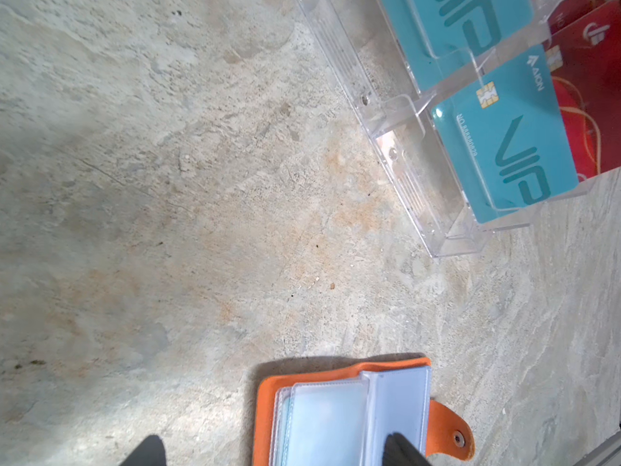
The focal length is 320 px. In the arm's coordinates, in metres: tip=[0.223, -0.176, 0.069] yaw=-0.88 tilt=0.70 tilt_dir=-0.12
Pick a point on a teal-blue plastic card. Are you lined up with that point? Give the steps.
Teal-blue plastic card: pixel (498, 123)
Where the gripper would land if lowered vertically: (196, 382)
Error right in the picture ≈ 0.162 m
Error up in the picture ≈ 0.128 m
Picture right, in the arm's axes = (cos(yaw), sin(yaw)) = (cos(-0.88), sin(-0.88)) = (0.637, -0.771)
Picture up, in the arm's axes = (-sin(yaw), cos(yaw)) = (0.771, 0.637)
Move = error right × picture right + error up × picture up = 0.162 × (0.637, -0.771) + 0.128 × (0.771, 0.637) = (0.202, -0.043) m
New position = tip + move = (0.223, -0.176) + (0.202, -0.043) = (0.425, -0.219) m
Distance to move = √(0.202² + (-0.043)²) = 0.207 m
Lined up (within 0.02 m)? 0.207 ≥ 0.02, so no
